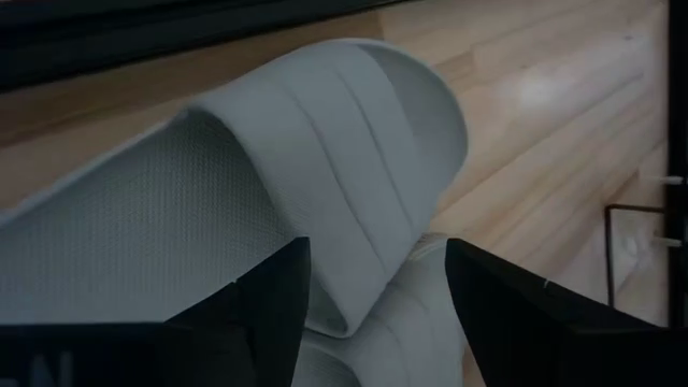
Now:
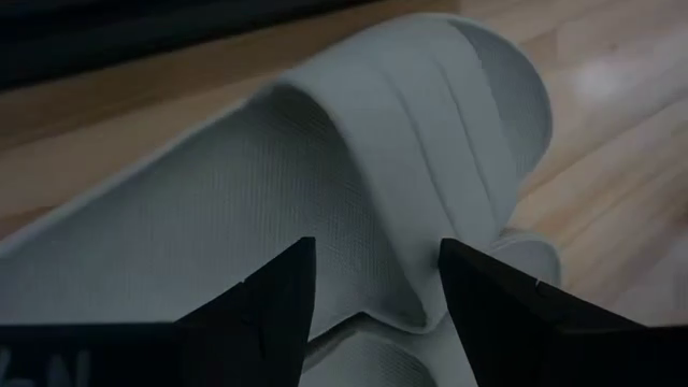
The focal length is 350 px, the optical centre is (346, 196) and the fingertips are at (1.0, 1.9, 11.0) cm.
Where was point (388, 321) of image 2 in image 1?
[315, 328]
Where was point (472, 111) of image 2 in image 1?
[385, 130]
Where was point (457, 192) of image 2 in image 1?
[374, 205]
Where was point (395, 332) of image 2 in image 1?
[322, 338]
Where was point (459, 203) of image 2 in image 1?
[377, 215]
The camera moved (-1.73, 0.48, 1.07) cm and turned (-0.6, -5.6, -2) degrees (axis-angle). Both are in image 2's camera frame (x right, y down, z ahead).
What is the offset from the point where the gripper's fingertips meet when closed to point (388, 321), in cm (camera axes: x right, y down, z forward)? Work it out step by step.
Match in image 1: (315, 328)
Lens distortion: small
Corrected for the turn = (315, 328) rotated by (0.6, 5.6, 2) degrees = (345, 323)
Parallax in x = 345 - 388 = -43 px
Pixels from centre = 345 - 346 = -1 px
Depth = (focal length * move right - pixels from centre * move ahead) / parallax = (350 * (-1.73) - (-1) * 1.07) / (-43) = (-605.5 - (-1.07)) / (-43) = -604.43 / (-43) = 14.1 cm
Right of the camera = (x - centre x) * depth / focal length = (388 - 346) * 14.1 / 350 = 1.7 cm
Down from the camera = (y - centre y) * depth / focal length = (321 - 196) * 14.1 / 350 = 5.0 cm
Offset = (right, down, depth) - fingertips = (1.7, 5.0, 14.1) - (1.0, 1.9, 11.0) = (0.7, 3.1, 3.1) cm
Is that point where the fingertips would close? no
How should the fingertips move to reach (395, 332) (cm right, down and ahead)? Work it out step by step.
Match in image 1: (322, 338)
Lens distortion: small
Corrected for the turn = (322, 338) rotated by (0.6, 5.6, 2) degrees = (351, 333)
Parallax in x = 351 - 395 = -44 px
Pixels from centre = 351 - 346 = 5 px
Depth = (focal length * move right - pixels from centre * move ahead) / parallax = (350 * (-1.73) - 5 * 1.07) / (-44) = (-605.5 - 5.35) / (-44) = -610.85 / (-44) = 13.9 cm
Right of the camera = (x - centre x) * depth / focal length = (395 - 346) * 13.9 / 350 = 1.9 cm
Down from the camera = (y - centre y) * depth / focal length = (332 - 196) * 13.9 / 350 = 5.4 cm
Offset = (right, down, depth) - fingertips = (1.9, 5.4, 13.9) - (1.0, 1.9, 11.0) = (0.9, 3.5, 2.9) cm
Is that point where the fingertips would close? no
